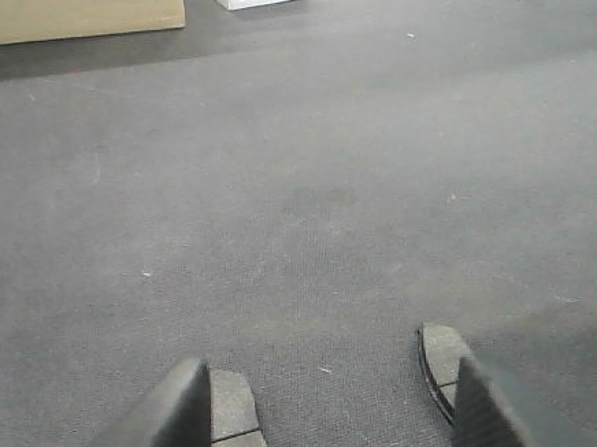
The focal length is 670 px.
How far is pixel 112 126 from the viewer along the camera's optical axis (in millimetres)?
738

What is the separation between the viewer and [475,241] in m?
0.547

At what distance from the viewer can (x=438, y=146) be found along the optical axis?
0.677 metres

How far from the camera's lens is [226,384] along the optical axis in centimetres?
41.9

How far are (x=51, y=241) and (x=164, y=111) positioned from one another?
9.60 inches

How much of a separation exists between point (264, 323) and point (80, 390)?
4.96 inches

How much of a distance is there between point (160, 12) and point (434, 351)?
697mm

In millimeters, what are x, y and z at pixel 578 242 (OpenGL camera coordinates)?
(226, -16, -540)

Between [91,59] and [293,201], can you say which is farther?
[91,59]

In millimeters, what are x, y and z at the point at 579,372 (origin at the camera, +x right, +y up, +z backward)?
(181, -97, -430)

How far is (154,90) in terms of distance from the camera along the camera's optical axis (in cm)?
80.9

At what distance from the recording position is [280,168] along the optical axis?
0.654 m

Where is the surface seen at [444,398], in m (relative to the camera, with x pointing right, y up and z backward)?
(0.087, -0.106, -0.403)

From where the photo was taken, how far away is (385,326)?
471 mm

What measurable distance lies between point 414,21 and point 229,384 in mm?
719

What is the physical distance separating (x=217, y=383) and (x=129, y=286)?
135 mm

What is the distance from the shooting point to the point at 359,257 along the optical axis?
0.534 meters

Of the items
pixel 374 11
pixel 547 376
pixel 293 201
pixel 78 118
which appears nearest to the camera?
pixel 547 376

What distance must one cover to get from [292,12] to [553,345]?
71.8cm

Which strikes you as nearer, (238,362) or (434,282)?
(238,362)

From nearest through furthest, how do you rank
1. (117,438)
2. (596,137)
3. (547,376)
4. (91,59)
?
(117,438)
(547,376)
(596,137)
(91,59)

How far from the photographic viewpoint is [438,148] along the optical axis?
0.677 m

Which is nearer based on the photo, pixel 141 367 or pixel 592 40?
pixel 141 367
